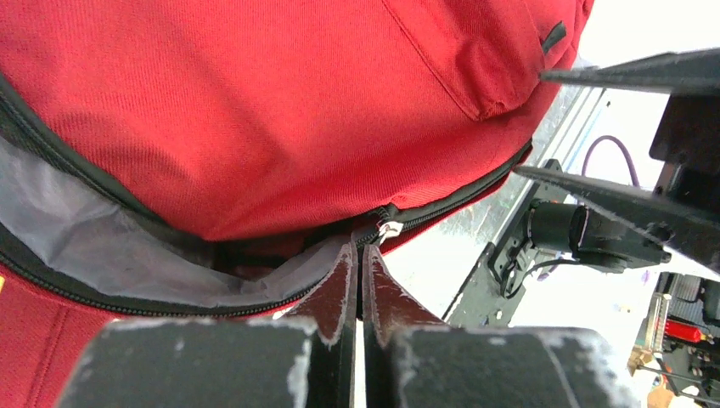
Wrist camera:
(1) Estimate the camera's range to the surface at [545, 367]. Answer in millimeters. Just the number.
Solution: 31
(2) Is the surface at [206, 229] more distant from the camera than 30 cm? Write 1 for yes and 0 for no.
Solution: 0
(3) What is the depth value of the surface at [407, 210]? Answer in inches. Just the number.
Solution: 7.4
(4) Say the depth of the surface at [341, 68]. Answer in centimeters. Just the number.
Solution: 21.5
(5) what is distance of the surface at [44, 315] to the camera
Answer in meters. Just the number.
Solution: 0.193
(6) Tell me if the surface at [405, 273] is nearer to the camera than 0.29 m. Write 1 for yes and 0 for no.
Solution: 0
